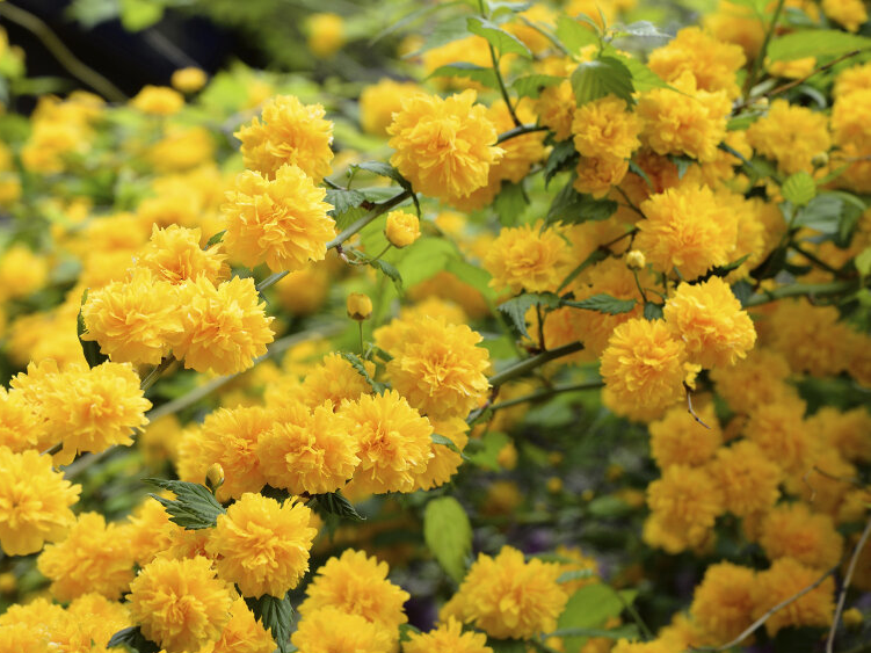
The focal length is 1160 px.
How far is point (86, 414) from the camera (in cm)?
38.8
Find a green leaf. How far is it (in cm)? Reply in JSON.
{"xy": [448, 535], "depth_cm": 55.6}
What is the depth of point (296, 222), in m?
0.419
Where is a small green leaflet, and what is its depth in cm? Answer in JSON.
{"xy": [188, 503], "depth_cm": 40.4}
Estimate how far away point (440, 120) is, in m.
0.447
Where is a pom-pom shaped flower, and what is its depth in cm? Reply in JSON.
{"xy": [444, 144], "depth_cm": 44.6}
